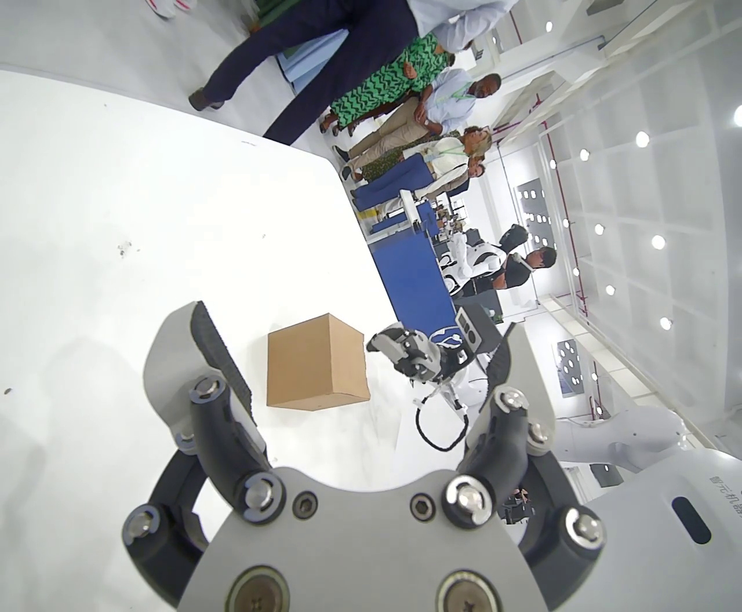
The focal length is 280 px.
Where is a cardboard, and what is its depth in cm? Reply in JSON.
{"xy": [317, 357], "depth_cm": 27.6}
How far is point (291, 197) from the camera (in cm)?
45.6
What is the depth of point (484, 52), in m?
4.484
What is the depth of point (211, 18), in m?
1.605
